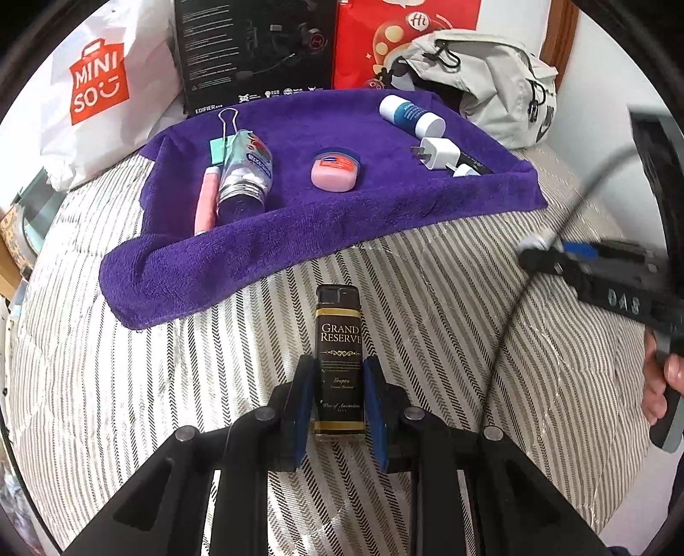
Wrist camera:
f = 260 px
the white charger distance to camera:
7.7 inches.
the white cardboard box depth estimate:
Not found.
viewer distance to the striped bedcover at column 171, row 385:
4.5 inches.
